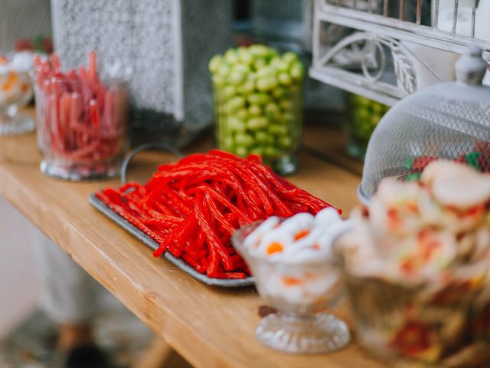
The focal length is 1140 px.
the pile of red licorice at pixel (207, 208) z-depth = 4.3 feet.
closest between the glass jar of pink candy stick at pixel (80, 121) and the black serving tray at pixel (155, 244) = The black serving tray.
further back: the glass jar of green gumball at pixel (259, 104) or the surface at (169, 212) = The glass jar of green gumball at pixel (259, 104).
less depth (the wire cloche lid at pixel (433, 126) vs the surface at (247, 98)) = The wire cloche lid at pixel (433, 126).
farthest of the surface at (125, 41) and the surface at (488, 37) = The surface at (125, 41).
